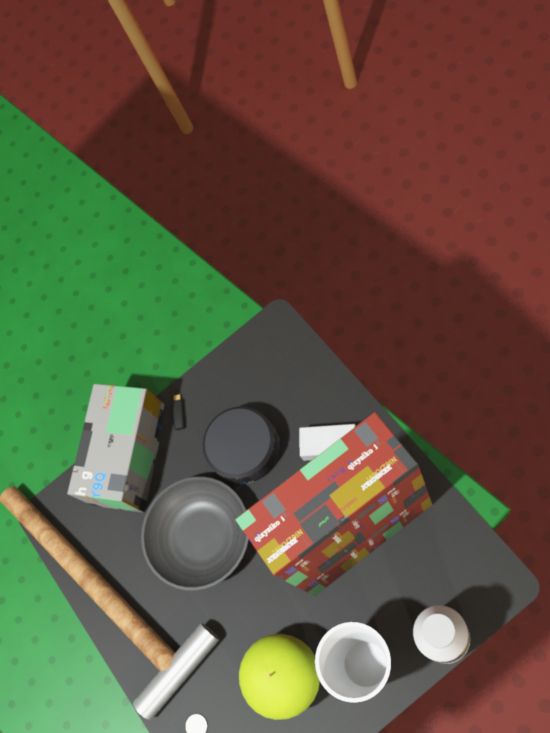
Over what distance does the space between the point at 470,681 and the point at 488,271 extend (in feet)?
2.48

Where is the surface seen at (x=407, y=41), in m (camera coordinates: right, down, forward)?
(0.293, -0.715, 1.953)

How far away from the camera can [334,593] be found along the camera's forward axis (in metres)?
0.96

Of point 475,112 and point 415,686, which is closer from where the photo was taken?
point 415,686

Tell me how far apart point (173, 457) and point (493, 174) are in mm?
1052

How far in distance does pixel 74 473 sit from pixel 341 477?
0.35 m

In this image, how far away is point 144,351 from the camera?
3.668ft

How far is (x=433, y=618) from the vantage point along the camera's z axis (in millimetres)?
823

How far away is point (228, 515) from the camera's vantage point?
1.01 meters

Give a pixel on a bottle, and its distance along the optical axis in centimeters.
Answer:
(441, 634), 81.7 centimeters

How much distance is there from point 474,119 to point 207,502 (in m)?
1.17

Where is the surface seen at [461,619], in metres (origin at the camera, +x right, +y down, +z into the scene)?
(0.178, 0.242, 0.847)

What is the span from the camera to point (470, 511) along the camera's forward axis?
3.142 feet

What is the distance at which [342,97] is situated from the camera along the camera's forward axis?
1.94 metres

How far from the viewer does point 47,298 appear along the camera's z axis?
1179mm

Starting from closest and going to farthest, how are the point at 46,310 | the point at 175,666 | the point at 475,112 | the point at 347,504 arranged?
the point at 347,504
the point at 175,666
the point at 46,310
the point at 475,112

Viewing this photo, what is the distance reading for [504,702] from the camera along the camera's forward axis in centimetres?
146.3

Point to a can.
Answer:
[240, 444]

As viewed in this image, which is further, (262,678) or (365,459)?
(262,678)
